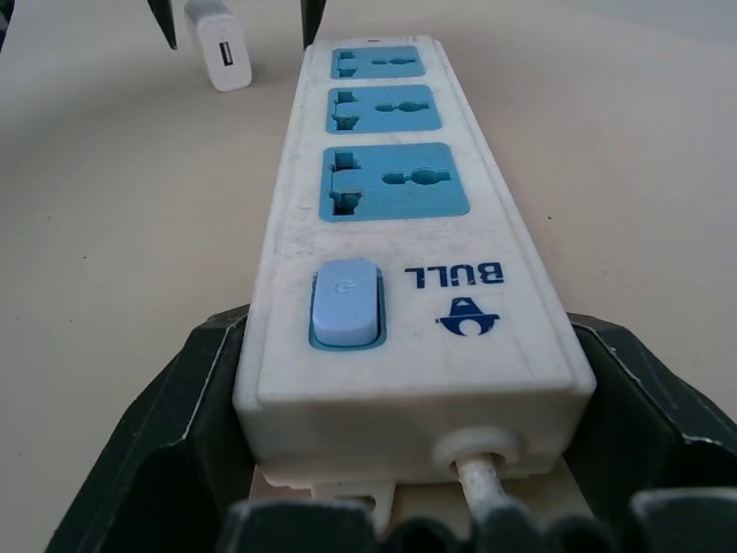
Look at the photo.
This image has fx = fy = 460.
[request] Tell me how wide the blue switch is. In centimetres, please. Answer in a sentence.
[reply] I'd put it at 1.0 centimetres.
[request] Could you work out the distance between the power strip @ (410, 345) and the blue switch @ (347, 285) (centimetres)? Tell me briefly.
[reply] Looks like 1.4 centimetres.
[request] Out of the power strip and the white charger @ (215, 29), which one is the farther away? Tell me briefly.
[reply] Farther: the white charger
